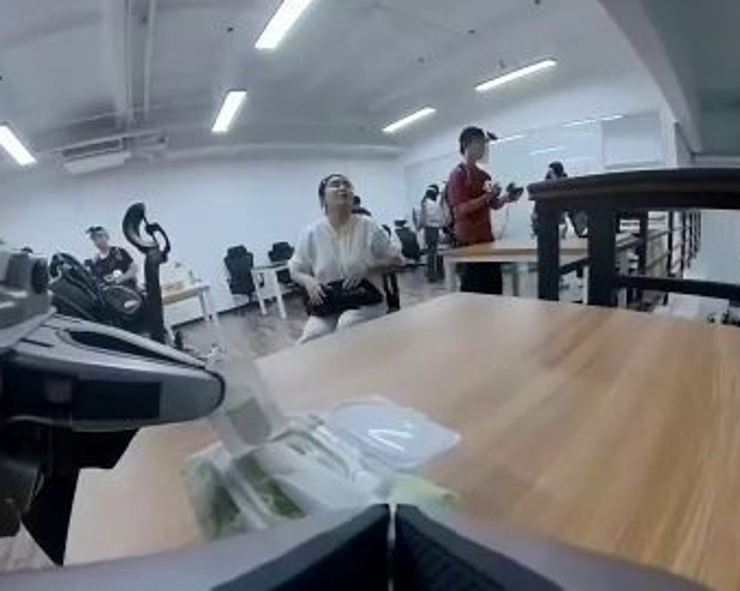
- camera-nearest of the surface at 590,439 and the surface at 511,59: the surface at 590,439
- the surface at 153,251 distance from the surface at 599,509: 1341mm
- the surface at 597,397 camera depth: 273mm
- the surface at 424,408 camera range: 316mm
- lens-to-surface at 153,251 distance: 1086mm
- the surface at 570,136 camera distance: 4514mm
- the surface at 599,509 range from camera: 153mm
